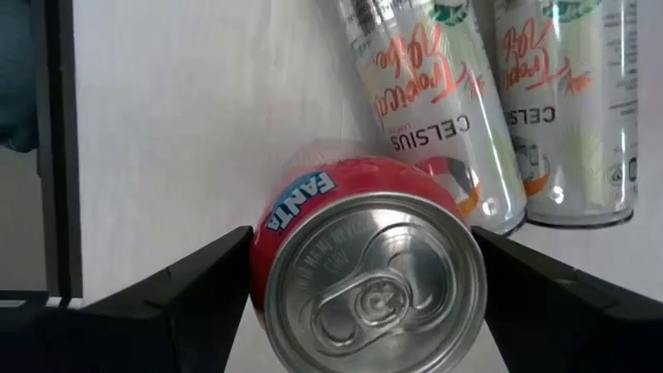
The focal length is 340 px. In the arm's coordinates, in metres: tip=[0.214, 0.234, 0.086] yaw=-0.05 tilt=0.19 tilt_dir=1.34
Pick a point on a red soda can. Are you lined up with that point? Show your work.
Red soda can: pixel (369, 274)
Going straight down, the gripper lands at: (363, 244)
Offset right in the picture ≈ -0.002 m
Offset up in the picture ≈ 0.003 m
Picture right, in the arm's axes = (cos(yaw), sin(yaw)) = (cos(-0.05), sin(-0.05)) = (0.999, -0.050)
Picture up, in the arm's axes = (-sin(yaw), cos(yaw)) = (0.050, 0.999)
Move = offset right × picture right + offset up × picture up = -0.002 × (0.999, -0.050) + 0.003 × (0.050, 0.999) = (-0.002, 0.003) m
Target = tip + move = (0.214, 0.234) + (-0.002, 0.003) = (0.212, 0.237) m
Length of the move = √((-0.002)² + 0.003²) = 0.004 m
Lined up (within 0.02 m)? 0.004 < 0.02, so yes
